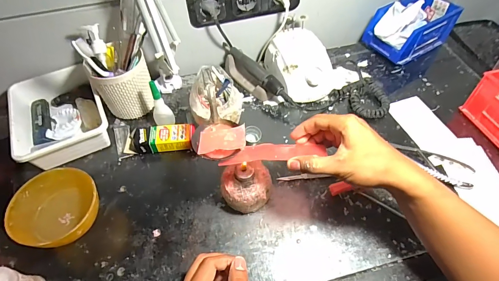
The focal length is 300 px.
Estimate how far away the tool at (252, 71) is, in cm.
60.1
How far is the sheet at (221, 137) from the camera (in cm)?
40.7
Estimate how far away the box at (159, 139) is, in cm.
52.6
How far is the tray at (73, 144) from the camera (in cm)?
53.6
